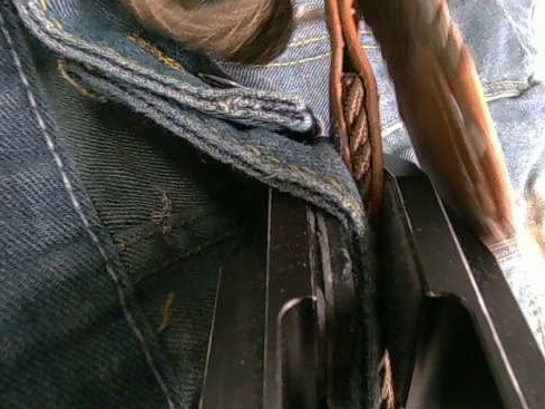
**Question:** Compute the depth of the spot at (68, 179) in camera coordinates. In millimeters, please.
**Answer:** Its depth is about 91 mm.

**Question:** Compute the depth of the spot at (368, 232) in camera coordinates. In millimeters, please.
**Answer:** Its depth is about 71 mm.

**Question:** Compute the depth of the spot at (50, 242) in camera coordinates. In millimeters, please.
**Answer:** Its depth is about 88 mm.

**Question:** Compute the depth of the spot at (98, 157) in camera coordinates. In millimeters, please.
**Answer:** Its depth is about 94 mm.

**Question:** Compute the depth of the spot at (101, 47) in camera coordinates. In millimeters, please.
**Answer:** Its depth is about 81 mm.

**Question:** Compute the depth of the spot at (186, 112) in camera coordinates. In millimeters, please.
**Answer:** Its depth is about 77 mm.

